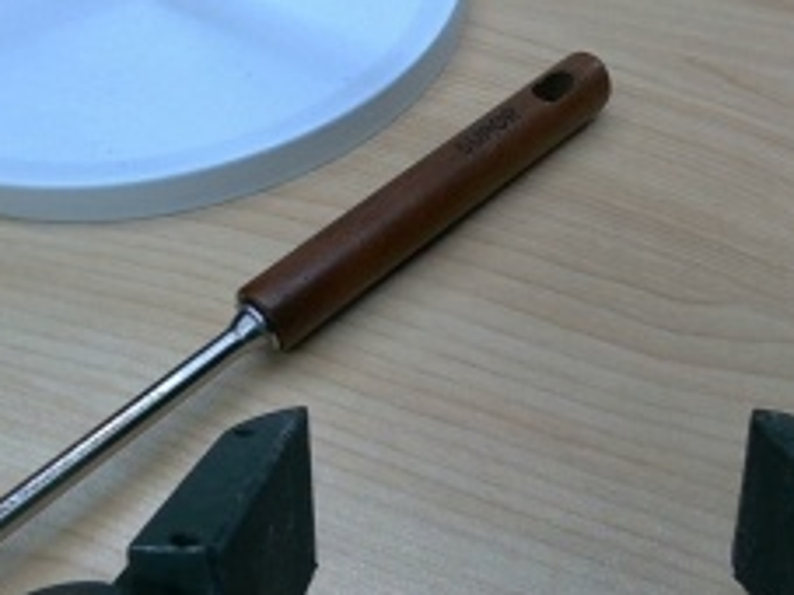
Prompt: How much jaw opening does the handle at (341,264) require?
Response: 1.6 cm

